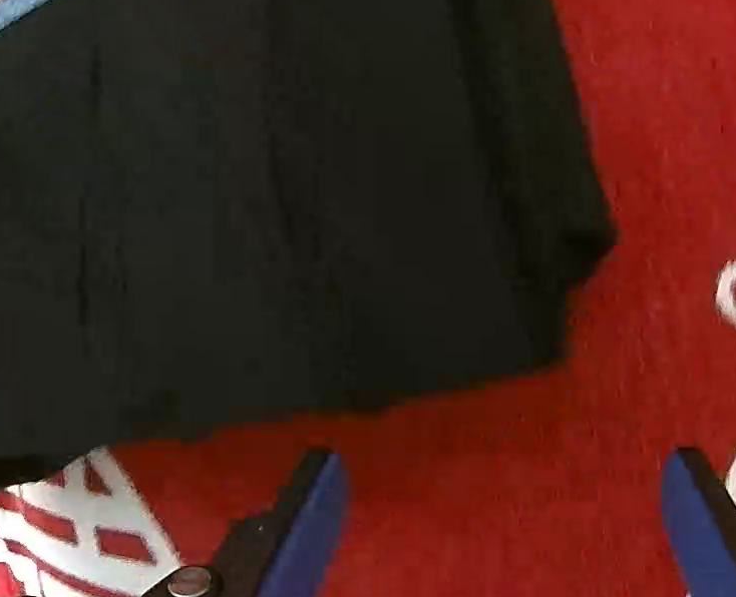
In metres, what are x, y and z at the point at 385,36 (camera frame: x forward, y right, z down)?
(0.135, 0.002, -0.060)

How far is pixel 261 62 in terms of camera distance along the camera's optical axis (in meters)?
0.147

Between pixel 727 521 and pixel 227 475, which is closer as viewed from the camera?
pixel 727 521

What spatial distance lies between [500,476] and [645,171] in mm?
95

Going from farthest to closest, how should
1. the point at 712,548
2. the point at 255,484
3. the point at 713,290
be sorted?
1. the point at 255,484
2. the point at 713,290
3. the point at 712,548

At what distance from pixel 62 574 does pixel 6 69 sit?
23.9 centimetres

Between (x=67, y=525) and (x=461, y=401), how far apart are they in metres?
0.220

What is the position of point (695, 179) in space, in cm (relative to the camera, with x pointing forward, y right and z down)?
(15.1, 8.8, -3.3)

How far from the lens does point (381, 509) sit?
183 millimetres

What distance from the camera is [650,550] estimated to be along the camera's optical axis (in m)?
0.144

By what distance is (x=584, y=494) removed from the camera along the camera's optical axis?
15.4 centimetres

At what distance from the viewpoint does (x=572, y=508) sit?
6.13 inches

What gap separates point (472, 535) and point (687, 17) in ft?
0.556

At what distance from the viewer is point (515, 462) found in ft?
0.541

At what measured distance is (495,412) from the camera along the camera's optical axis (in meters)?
0.169

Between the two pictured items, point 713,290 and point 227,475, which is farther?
point 227,475

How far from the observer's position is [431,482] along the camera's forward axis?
0.579 ft
